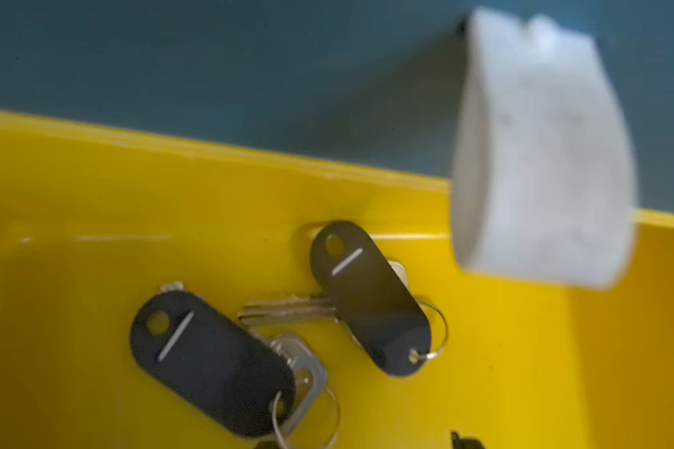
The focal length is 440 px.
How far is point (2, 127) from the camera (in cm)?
6.4
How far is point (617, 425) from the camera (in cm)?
14.0
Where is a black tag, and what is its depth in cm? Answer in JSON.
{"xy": [207, 358], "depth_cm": 12.3}
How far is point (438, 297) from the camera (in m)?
0.15
